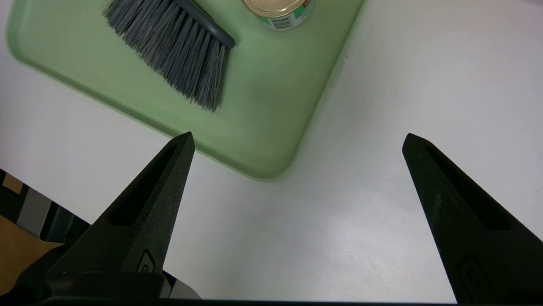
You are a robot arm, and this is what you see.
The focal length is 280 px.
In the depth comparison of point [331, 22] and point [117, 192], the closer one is point [331, 22].
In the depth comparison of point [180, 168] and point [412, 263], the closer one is point [180, 168].
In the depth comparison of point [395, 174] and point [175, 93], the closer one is point [395, 174].
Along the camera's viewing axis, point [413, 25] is twenty-four centimetres out.
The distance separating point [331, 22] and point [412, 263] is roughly twenty-three centimetres.
